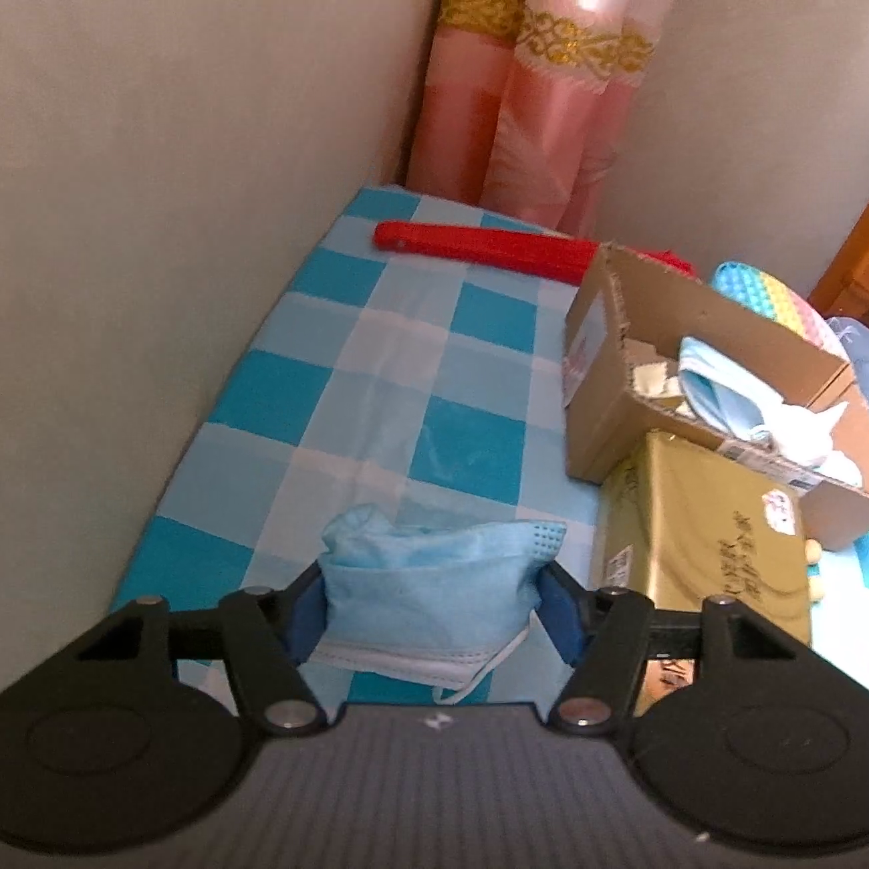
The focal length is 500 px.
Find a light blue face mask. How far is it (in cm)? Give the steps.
Pixel: (422, 605)
Endpoints: (327, 596), (530, 615)
Size in the image = sqrt((530 - 327)**2 + (615 - 596)**2) = 204 px
True size ~ 5.4 cm
Depth = focal length * true size / size in the image = 500 * 5.4 / 204 = 13.2 cm
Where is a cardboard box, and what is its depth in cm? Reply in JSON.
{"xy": [601, 357], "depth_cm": 23.9}
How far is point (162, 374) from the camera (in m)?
0.18
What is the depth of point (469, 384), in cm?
28.3
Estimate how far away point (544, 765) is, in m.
0.05
